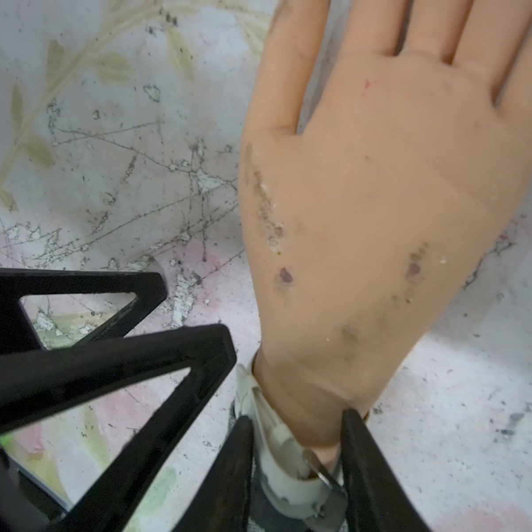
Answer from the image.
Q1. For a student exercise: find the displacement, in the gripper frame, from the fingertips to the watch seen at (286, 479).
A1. 0.1 inches left / 0.2 inches down / 0.4 inches back

